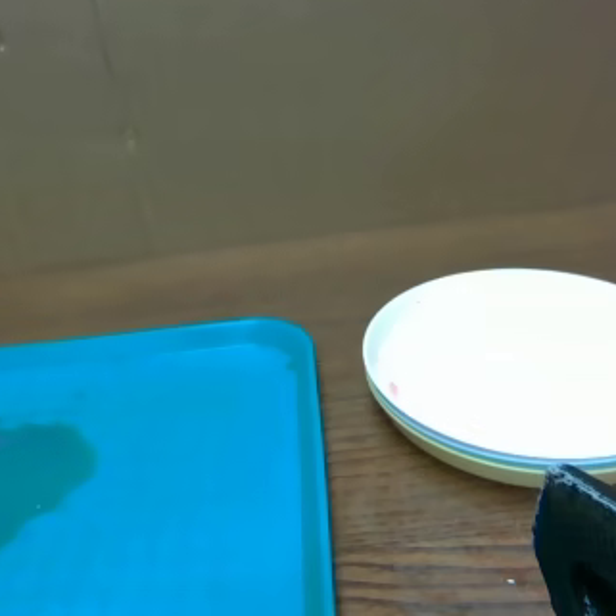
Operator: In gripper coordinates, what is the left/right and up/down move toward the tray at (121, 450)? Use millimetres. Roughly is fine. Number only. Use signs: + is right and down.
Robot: -71, 190
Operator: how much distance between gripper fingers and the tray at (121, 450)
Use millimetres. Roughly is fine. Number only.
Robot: 306
